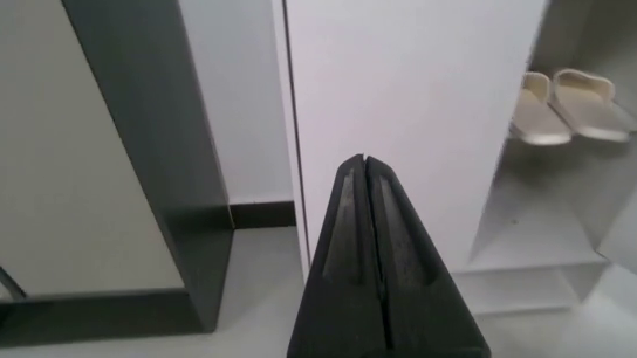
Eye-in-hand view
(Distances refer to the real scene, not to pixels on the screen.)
I'm wondering how far point <137, 269> is from point <27, 328>.
approx. 29.4 cm
Point <238, 83> is less than 100 cm from camera, true?
yes
Could you estimate how far point <296, 93> is from the camera?
approx. 36.9 cm
What's the straight distance from point <238, 83> over to point <226, 337>?
approx. 42.4 cm
Looking at this photo, what's the depth of point <391, 97>?
approx. 37.9 cm
Along the camera's viewing axis, how much farther is point <27, 328> than point <137, 269>?
approx. 12.4 cm
point <226, 337> further than 100 cm from cam
no
How far back from the lens is point <118, 290>?
approx. 56.1 cm
